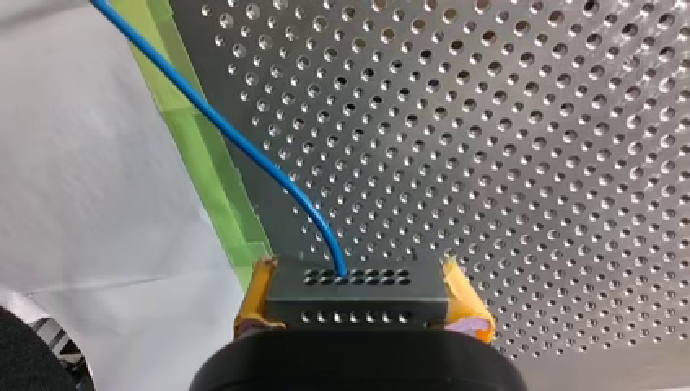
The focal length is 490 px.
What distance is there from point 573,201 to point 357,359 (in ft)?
1.08

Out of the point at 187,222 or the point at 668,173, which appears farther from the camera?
the point at 187,222

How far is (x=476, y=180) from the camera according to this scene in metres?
0.37

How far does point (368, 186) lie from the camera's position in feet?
1.25

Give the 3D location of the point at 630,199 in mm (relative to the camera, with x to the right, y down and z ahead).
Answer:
(206, -7, 357)

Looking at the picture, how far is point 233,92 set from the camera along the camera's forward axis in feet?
1.16

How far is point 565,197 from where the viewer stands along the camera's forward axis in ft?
1.21

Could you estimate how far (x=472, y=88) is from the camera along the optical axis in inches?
12.96

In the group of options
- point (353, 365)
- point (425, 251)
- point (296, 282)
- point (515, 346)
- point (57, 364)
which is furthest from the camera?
point (57, 364)

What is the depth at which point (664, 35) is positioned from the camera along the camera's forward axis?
11.65 inches

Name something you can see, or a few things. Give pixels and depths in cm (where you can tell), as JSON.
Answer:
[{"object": "black connector", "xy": [358, 285], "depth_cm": 11.3}, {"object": "blue cable", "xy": [246, 150]}]

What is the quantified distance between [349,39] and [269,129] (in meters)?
0.09

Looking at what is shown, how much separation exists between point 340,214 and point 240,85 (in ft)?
0.41

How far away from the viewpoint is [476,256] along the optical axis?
0.40 metres

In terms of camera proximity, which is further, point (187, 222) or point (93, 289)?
point (93, 289)

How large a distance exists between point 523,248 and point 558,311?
0.251ft

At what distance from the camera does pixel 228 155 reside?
384 millimetres

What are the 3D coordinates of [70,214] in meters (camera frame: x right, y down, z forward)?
(-0.258, 0.005, 0.459)
